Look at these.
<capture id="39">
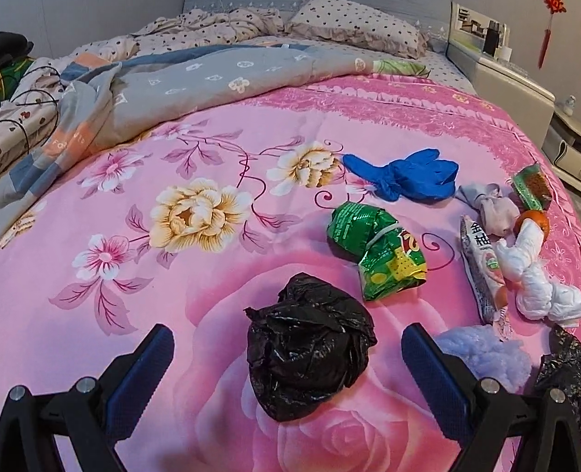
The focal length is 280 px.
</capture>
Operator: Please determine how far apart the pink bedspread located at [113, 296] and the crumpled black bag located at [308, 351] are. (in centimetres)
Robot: 16.1 centimetres
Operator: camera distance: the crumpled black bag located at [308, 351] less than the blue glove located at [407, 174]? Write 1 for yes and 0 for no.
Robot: 1
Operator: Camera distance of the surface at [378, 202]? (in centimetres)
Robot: 29.4 centimetres
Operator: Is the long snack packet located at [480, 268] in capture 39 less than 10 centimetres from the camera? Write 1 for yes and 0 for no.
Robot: 0
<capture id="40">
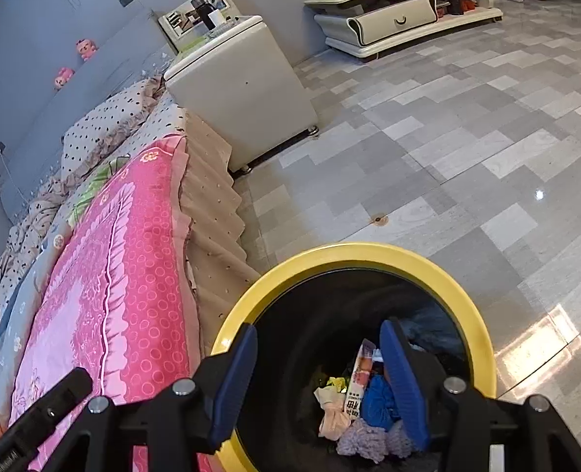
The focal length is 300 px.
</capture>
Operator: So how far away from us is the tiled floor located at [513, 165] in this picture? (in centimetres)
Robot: 74.6 centimetres
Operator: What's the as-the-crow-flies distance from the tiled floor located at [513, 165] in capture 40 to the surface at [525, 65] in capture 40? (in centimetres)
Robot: 84.5 centimetres
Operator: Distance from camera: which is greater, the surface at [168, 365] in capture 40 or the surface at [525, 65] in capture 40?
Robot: the surface at [525, 65] in capture 40
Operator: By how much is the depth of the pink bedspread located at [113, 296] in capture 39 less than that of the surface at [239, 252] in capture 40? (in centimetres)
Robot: 59.8 centimetres
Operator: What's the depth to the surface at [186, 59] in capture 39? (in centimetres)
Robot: 68.1 centimetres
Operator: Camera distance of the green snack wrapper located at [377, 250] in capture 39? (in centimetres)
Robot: 20.7 centimetres
